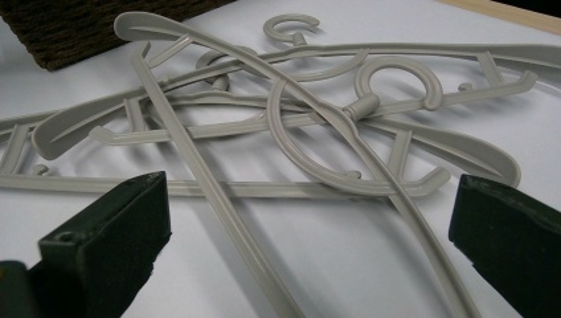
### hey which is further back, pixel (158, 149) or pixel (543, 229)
pixel (158, 149)

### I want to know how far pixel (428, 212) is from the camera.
17.8 centimetres

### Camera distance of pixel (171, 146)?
22.9 centimetres

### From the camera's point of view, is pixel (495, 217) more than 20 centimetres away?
no

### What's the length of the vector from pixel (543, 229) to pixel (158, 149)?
22.7 centimetres

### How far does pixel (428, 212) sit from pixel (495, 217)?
11.3 centimetres

